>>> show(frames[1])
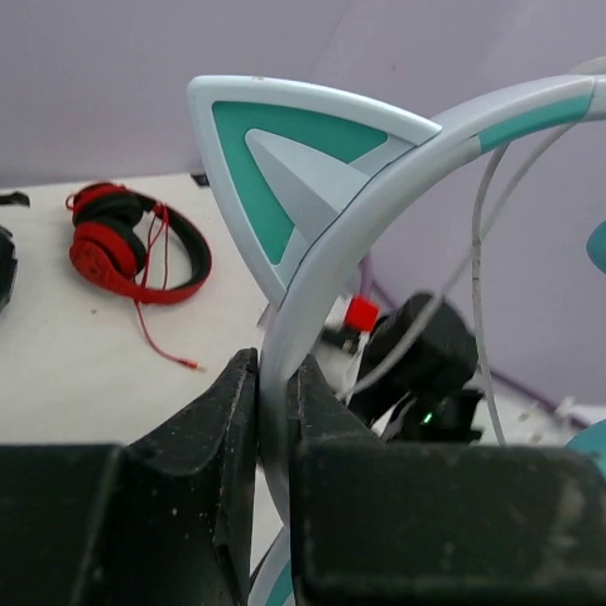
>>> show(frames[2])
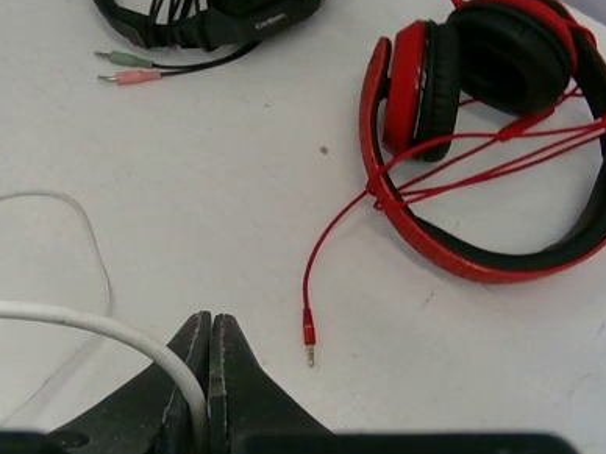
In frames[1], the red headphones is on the left.
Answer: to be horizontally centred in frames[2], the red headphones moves left.
